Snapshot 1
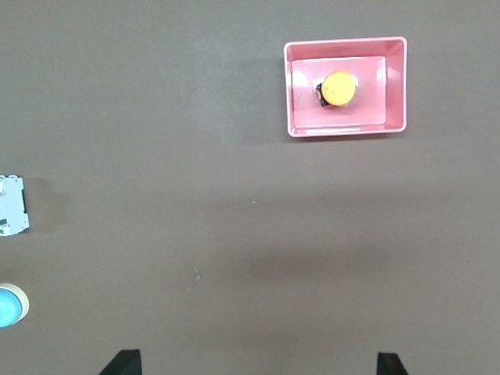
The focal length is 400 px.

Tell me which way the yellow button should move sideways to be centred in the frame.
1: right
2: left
2

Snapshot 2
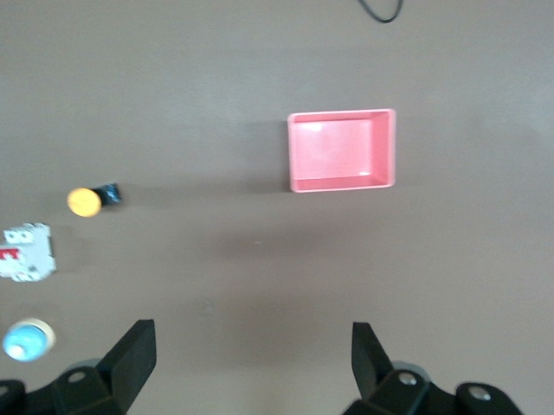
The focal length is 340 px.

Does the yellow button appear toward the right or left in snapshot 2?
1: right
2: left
2

